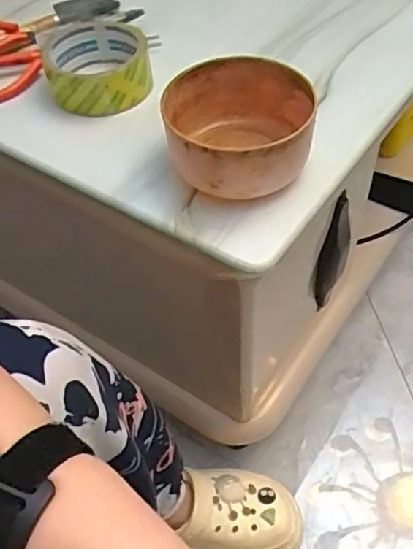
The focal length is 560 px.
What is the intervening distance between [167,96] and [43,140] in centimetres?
11.4

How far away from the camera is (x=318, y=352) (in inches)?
29.61

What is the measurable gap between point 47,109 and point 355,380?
0.608m

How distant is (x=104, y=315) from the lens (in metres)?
1.103

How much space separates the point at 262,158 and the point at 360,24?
269 millimetres

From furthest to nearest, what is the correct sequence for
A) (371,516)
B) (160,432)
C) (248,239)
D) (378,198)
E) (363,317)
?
(363,317), (378,198), (371,516), (160,432), (248,239)

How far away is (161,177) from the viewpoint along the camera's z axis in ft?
1.456

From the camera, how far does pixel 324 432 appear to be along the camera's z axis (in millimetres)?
815

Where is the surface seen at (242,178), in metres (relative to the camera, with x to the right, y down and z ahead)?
(0.025, -0.066, 0.387)

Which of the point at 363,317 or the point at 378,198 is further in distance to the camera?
the point at 363,317

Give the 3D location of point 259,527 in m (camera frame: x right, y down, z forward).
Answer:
(0.065, 0.311, 0.672)

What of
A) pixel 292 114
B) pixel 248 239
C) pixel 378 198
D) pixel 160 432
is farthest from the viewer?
pixel 378 198

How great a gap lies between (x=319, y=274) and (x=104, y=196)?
30.7 cm

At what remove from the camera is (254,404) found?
67.2 centimetres

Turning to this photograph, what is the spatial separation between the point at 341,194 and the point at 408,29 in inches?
6.68

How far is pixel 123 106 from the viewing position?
500 mm

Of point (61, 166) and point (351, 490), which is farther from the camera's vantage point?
point (351, 490)

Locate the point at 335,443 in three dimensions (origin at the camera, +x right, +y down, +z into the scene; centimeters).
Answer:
(18.9, 24.9, 80.4)

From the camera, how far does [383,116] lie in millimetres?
480

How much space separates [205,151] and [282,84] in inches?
4.04

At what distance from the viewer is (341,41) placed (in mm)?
546

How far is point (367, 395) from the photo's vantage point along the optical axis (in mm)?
844
